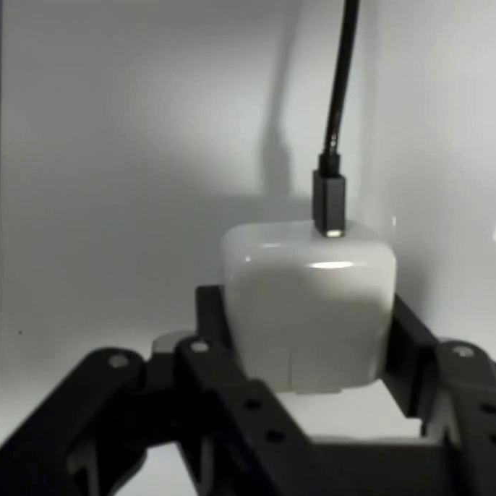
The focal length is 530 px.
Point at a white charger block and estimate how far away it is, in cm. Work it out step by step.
Pixel: (310, 289)
Edges: (309, 220), (309, 394)
Span in pixels = 394 − 220 = 174 px
Real span ≈ 5.1 cm
Depth = focal length × real span ÷ span in pixels = 530 × 5.1 ÷ 174 = 15.5 cm
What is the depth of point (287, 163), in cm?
17.9
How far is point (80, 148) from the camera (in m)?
0.204
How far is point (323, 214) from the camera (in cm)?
14.8
